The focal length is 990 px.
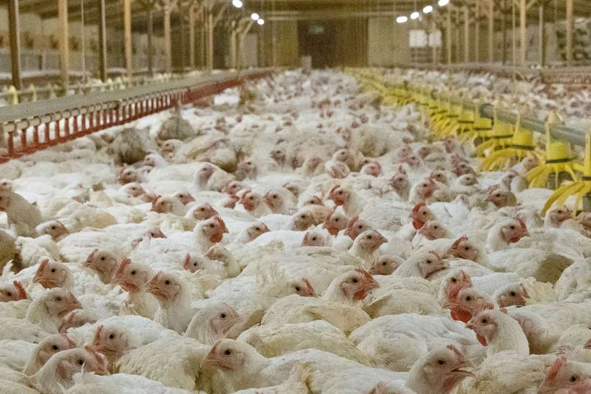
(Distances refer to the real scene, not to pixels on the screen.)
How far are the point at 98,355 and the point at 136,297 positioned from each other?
3.97ft

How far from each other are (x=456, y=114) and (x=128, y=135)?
14.0 feet

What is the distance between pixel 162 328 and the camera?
434 cm

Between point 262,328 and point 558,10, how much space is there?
38.8m

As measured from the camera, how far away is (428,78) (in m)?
21.2

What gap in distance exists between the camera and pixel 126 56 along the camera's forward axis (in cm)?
2254

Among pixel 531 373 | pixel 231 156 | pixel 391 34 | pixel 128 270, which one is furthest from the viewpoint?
pixel 391 34

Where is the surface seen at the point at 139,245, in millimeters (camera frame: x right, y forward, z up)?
(-976, 6192, -304)

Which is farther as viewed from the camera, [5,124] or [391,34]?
[391,34]

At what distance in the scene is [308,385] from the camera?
11.3 feet

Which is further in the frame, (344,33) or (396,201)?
(344,33)

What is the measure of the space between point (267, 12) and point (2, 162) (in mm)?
41423

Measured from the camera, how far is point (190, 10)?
115ft

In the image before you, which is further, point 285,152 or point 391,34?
point 391,34

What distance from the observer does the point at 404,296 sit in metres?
4.56

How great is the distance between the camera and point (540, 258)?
17.7 feet

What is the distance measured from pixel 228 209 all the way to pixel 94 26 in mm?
36534

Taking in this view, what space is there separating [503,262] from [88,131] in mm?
7160

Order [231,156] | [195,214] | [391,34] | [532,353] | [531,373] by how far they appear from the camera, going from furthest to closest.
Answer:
[391,34], [231,156], [195,214], [532,353], [531,373]

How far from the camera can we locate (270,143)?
12.3m

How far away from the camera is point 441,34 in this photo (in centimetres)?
4943

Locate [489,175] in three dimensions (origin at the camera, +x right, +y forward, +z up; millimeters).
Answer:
(1775, 9155, 194)

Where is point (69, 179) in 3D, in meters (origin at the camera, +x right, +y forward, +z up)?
(-2.17, 9.50, 0.17)
